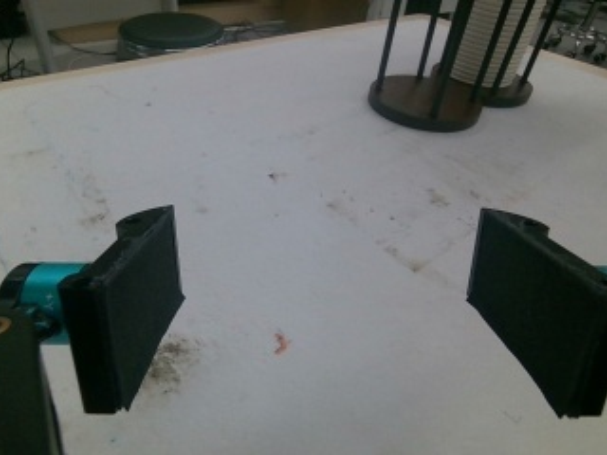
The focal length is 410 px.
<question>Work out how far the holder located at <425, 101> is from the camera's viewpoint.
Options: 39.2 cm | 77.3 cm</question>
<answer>39.2 cm</answer>
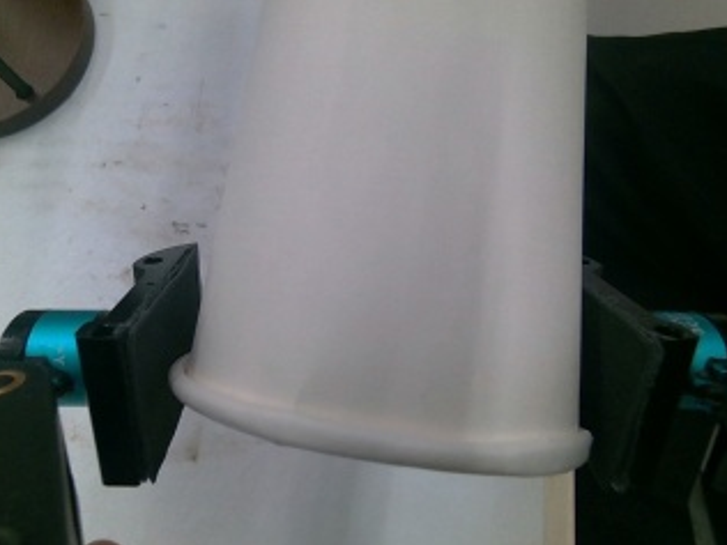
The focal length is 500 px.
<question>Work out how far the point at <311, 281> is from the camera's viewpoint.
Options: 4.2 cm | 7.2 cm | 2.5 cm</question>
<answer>7.2 cm</answer>
